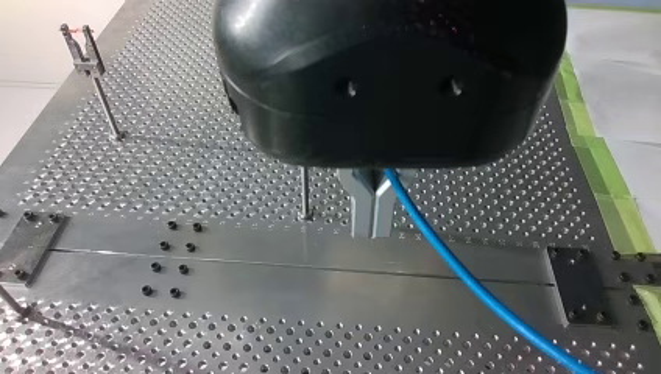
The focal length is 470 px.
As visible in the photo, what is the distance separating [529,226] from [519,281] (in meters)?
0.086

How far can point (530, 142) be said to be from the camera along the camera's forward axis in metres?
0.696

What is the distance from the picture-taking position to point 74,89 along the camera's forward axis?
747 mm

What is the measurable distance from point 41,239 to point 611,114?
0.823m

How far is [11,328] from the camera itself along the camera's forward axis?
1.576ft

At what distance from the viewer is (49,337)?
47.5 centimetres

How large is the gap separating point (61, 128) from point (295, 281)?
16.88 inches

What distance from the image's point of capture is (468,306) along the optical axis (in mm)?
514

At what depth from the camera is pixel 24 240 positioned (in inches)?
21.49

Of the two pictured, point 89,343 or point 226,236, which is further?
point 226,236

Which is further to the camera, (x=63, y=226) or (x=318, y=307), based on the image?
(x=63, y=226)

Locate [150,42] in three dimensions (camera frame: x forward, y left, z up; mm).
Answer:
(842, 328, 281)

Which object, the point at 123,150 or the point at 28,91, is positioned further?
the point at 28,91

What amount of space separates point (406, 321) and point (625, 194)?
0.367 m

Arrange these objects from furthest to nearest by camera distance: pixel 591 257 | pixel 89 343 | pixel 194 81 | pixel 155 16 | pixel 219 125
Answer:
1. pixel 155 16
2. pixel 194 81
3. pixel 219 125
4. pixel 591 257
5. pixel 89 343

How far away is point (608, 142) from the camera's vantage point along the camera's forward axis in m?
0.707

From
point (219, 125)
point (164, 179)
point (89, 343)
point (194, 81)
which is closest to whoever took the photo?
point (89, 343)

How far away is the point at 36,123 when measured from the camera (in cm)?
69.0

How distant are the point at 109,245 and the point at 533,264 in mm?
493

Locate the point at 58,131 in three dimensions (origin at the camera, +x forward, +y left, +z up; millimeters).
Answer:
(680, 397, 100)

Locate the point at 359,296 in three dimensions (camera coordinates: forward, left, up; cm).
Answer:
(51.8, -2.6, -10.4)

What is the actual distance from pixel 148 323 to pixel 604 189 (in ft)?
1.934

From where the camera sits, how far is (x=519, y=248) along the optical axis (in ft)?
1.860
